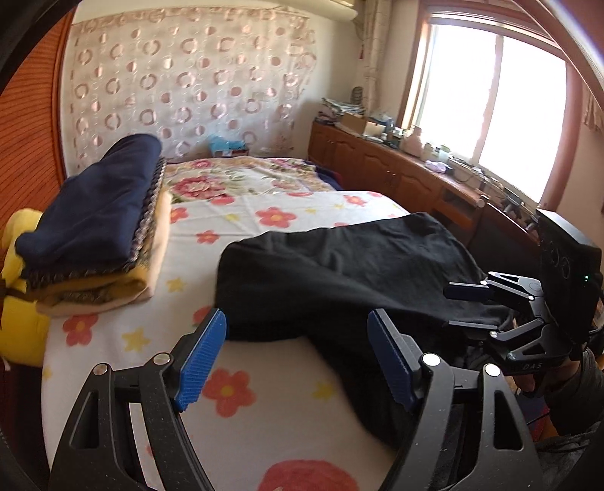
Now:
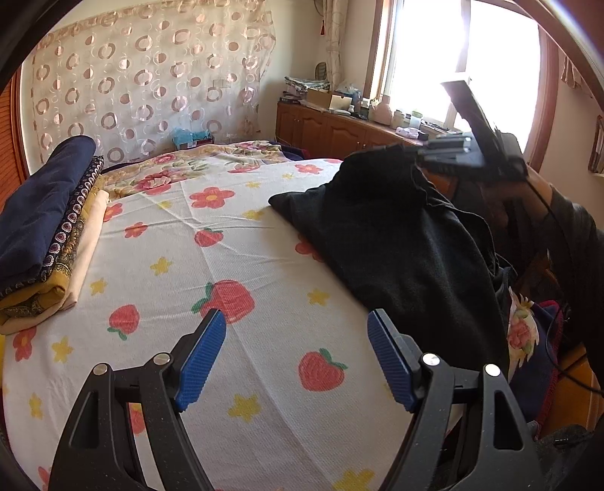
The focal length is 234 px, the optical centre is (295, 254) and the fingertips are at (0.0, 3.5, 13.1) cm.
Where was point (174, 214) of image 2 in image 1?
[244, 228]
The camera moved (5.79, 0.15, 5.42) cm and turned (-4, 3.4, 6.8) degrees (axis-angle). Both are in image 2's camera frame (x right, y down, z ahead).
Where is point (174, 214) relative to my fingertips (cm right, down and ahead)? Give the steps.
Same point in image 1: (244, 228)
Lens distortion: too large to triangulate
Depth by eye ≈ 27.7 cm
Right of the camera ≈ -16.0 cm
Down from the camera ≈ -5.3 cm
Offset = (right, down, depth) - fingertips = (-16.0, -5.3, 27.7) - (0.0, 3.5, 13.1) = (-16.0, -8.8, 14.6) cm
Between the fingers? no
